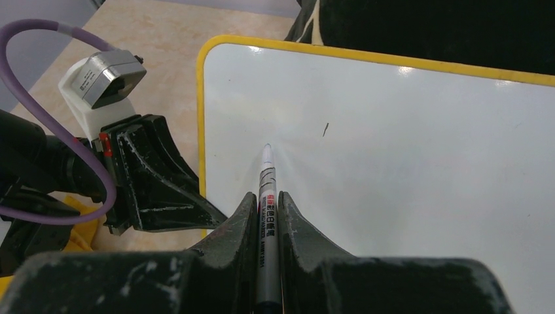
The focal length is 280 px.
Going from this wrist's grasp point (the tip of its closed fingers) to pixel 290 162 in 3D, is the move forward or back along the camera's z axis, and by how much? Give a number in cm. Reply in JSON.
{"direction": "forward", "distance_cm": 8.6}

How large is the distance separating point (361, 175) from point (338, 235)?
63 millimetres

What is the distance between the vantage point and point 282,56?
0.203 meters

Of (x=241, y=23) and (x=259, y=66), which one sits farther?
(x=241, y=23)

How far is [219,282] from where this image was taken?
4.2 cm

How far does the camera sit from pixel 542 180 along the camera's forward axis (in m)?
0.190

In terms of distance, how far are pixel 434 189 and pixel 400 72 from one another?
3.59 inches

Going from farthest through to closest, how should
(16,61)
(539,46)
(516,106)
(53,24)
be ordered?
1. (16,61)
2. (539,46)
3. (53,24)
4. (516,106)

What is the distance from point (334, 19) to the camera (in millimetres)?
322

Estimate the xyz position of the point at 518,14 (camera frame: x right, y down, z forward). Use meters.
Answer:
(0.230, -0.138, 0.267)

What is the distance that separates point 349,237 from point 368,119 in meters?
0.107

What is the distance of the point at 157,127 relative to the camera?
26.2 centimetres

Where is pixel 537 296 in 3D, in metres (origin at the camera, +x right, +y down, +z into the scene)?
(0.208, 0.110, 0.224)

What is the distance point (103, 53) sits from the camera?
21.2cm

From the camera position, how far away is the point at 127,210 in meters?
0.256

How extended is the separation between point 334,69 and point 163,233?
12.57 inches

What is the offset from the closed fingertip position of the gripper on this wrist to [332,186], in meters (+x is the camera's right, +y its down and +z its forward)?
(0.049, 0.002, 0.084)

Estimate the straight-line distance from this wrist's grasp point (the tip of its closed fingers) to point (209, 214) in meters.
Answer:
0.130

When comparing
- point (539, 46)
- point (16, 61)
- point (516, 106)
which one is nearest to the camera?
point (516, 106)

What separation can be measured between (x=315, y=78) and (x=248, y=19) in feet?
1.472

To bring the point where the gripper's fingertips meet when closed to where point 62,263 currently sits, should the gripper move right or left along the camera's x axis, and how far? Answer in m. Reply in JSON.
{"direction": "left", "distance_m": 0.021}

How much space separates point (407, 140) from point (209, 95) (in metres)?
0.155

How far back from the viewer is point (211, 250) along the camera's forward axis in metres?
0.073

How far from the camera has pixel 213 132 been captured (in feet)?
0.792

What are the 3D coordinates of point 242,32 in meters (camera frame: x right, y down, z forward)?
(-0.070, -0.252, 0.561)

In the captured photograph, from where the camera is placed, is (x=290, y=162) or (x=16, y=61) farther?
(x=16, y=61)

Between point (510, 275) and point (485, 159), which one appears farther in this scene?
point (510, 275)
